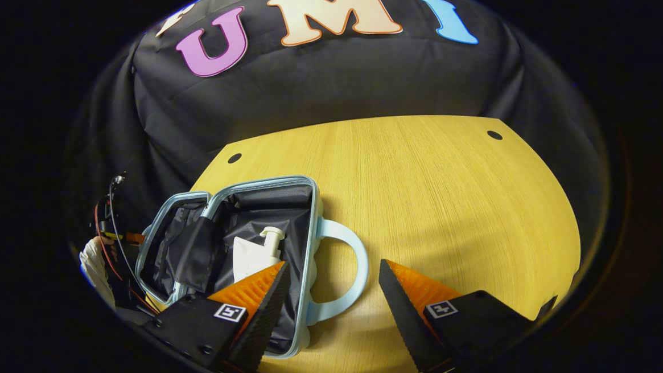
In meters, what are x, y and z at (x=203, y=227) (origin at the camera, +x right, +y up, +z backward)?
(-0.252, -0.089, -0.284)

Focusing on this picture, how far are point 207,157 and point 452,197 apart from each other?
3.417 ft

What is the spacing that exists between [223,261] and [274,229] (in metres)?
0.14

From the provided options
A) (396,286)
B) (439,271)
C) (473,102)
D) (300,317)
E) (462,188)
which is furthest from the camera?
(473,102)

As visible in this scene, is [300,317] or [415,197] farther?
[415,197]

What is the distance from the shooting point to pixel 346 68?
1.632 feet

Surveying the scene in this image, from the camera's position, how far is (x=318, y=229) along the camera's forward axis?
26.1cm

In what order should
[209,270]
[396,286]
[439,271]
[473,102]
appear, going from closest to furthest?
[396,286]
[439,271]
[209,270]
[473,102]

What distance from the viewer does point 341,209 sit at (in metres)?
0.34

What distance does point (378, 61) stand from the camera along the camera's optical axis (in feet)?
1.51

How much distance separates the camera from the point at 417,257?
235 mm

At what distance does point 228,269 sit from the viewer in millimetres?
262

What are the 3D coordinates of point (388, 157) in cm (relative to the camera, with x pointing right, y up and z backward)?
(13.9, 8.1, -42.2)

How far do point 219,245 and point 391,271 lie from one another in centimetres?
33.0

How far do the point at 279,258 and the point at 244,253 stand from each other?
6.6 centimetres

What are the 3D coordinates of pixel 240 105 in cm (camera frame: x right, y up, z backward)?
(-36.6, 37.4, -59.8)

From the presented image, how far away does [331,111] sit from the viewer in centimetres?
62.4

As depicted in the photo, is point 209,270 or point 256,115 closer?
point 209,270

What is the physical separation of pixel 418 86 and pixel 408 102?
8.1 centimetres

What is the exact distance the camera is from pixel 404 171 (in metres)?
0.38

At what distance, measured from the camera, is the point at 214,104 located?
0.57 m

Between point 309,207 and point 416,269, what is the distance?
216 mm

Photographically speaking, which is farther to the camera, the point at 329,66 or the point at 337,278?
the point at 329,66
